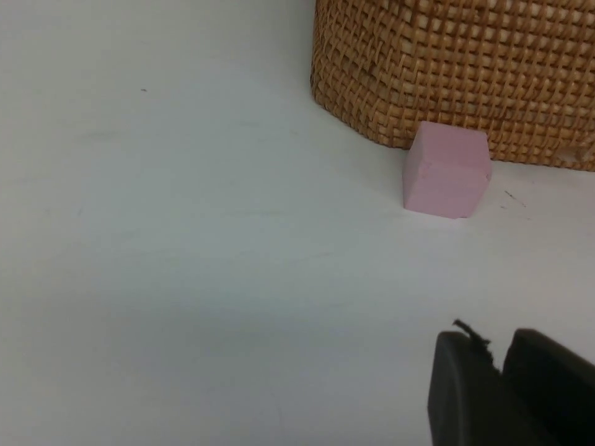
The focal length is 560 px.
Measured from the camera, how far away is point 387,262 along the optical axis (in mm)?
285

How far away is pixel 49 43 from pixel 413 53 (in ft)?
0.784

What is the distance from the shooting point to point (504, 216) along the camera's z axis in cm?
32.4

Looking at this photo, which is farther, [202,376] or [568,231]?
[568,231]

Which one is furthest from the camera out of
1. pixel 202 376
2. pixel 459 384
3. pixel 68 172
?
pixel 68 172

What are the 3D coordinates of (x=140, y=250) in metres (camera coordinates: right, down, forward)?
(-0.075, 0.013, 0.266)

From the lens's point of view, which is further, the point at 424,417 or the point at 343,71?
the point at 343,71

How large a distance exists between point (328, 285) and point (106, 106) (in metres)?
0.177

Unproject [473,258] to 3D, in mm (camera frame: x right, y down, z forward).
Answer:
(91, 19, 297)

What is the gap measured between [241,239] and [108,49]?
0.184 meters

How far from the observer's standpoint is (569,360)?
0.102 metres

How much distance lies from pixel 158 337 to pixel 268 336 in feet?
0.156

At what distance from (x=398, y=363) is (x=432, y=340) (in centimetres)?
2.3

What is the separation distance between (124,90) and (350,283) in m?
0.189

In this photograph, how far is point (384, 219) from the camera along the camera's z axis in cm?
30.6

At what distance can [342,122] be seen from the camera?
358 mm

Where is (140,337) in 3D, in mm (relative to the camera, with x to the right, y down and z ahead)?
(-67, 49, 235)

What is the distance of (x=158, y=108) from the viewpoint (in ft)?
1.117

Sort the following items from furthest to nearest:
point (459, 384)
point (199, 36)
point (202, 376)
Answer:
point (199, 36)
point (202, 376)
point (459, 384)

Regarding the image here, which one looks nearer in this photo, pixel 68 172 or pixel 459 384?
pixel 459 384

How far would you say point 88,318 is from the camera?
23.7 centimetres

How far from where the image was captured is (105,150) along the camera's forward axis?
0.309m

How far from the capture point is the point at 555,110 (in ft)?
1.043
